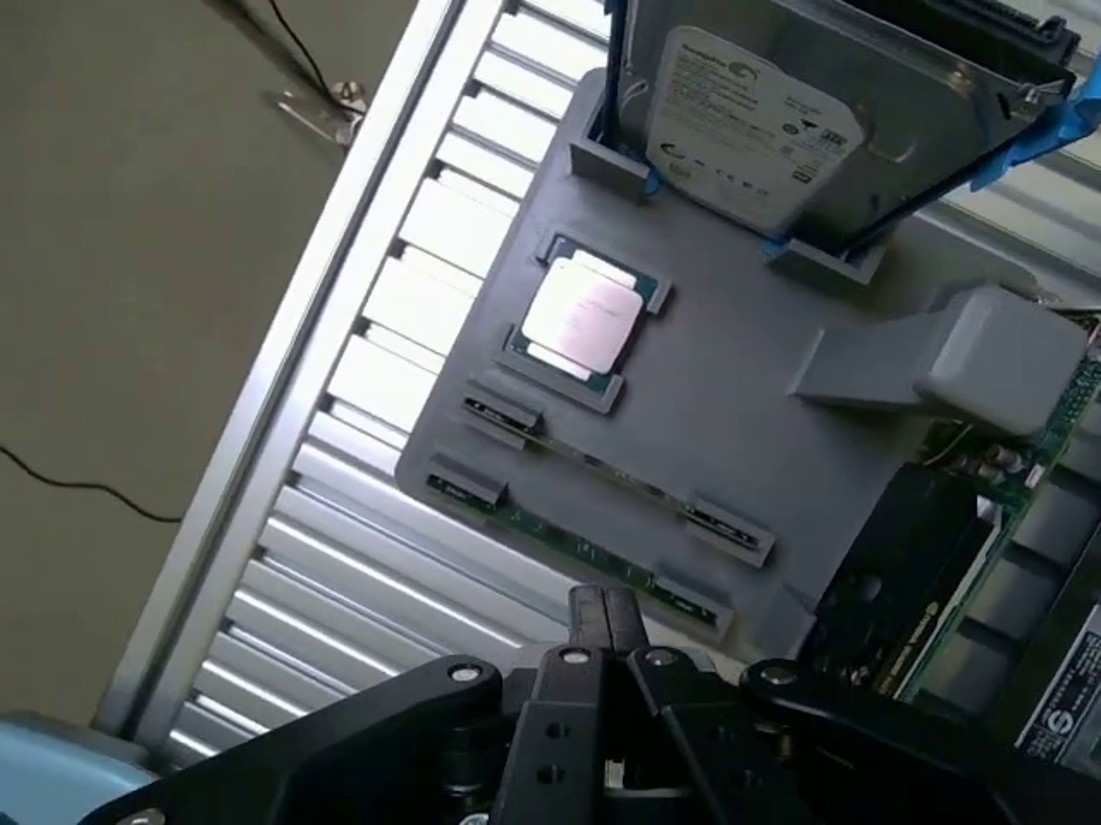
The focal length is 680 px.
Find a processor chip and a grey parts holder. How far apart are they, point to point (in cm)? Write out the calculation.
Processor chip: pixel (582, 313), depth: about 28.5 cm
Grey parts holder: pixel (706, 428), depth: about 29.9 cm
Gap in the image plane: about 7.4 cm
Depth gap = 29.9 - 28.5 = 1.4 cm
Straight-line distance = sqrt(gap in the image plane^2 + depth gap^2) = sqrt(7.4^2 + 1.4^2) = 7.5 cm
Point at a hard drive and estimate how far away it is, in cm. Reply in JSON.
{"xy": [812, 119], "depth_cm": 18.6}
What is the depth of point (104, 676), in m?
1.328
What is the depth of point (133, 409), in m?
1.289
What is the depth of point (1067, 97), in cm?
14.3
